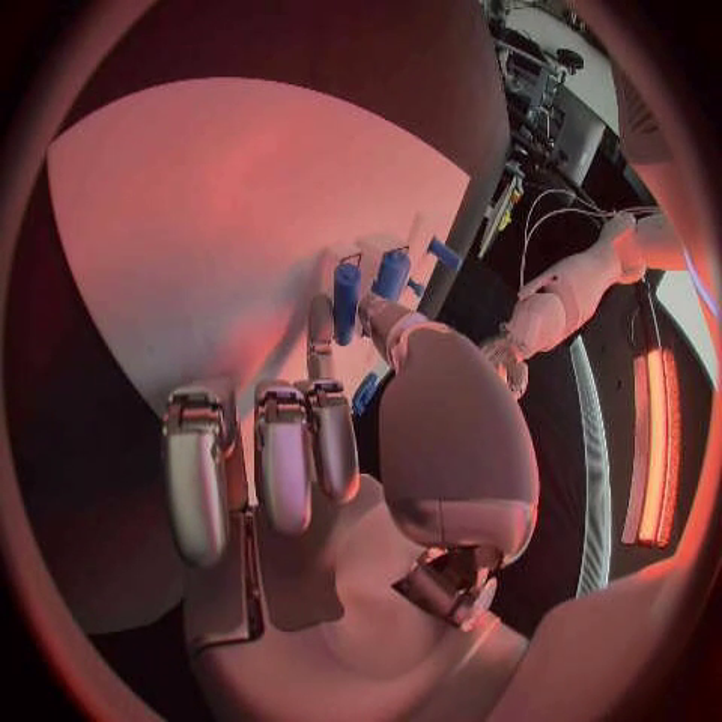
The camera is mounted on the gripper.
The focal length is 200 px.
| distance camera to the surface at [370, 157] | 0.095 m. |
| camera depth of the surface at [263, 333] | 0.110 m. |
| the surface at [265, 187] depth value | 0.066 m. |
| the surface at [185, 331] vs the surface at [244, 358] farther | The surface at [244, 358]. |
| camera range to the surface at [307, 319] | 0.136 m. |
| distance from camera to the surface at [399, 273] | 0.135 m. |
